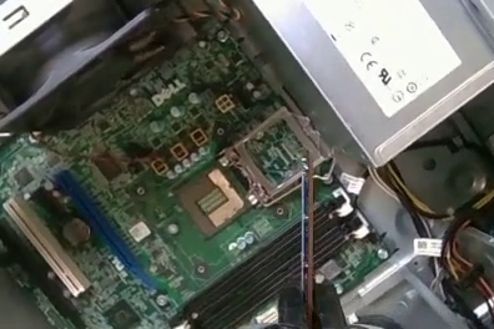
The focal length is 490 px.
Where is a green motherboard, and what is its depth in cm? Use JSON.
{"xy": [162, 193], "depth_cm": 37.0}
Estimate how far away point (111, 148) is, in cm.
36.6
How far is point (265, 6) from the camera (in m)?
0.22
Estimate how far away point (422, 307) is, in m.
0.39
